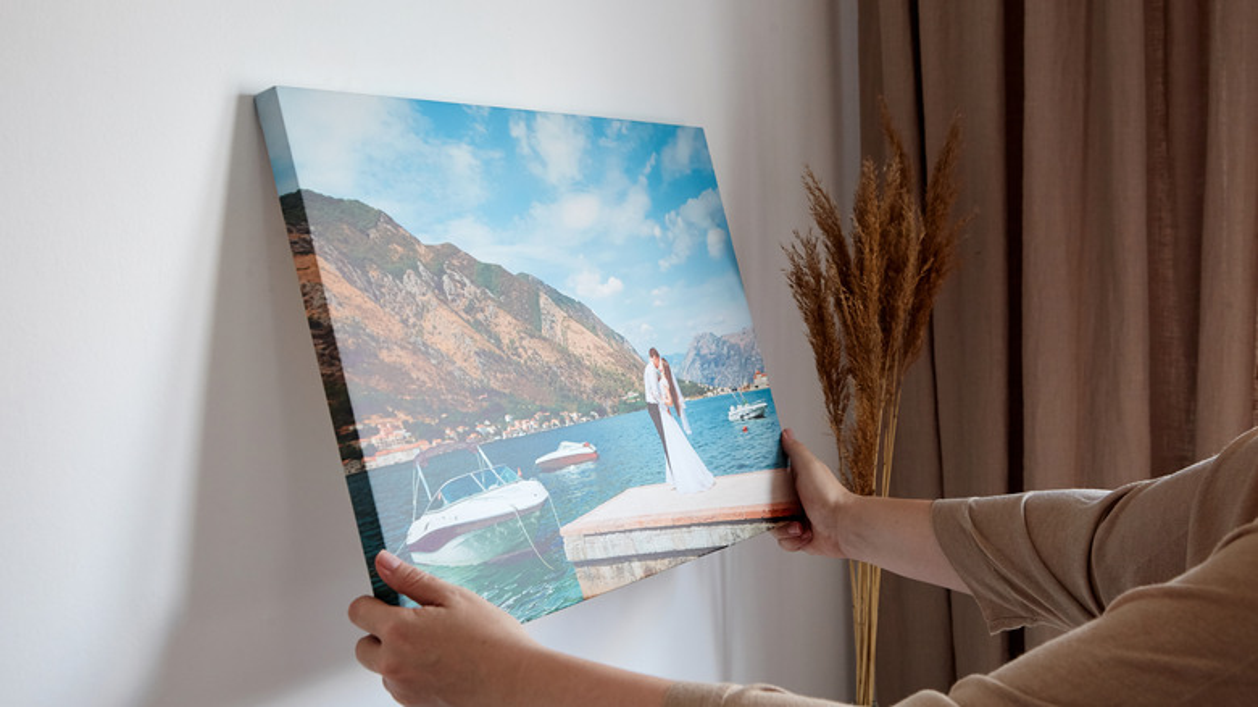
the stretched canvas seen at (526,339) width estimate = 54.0 cm
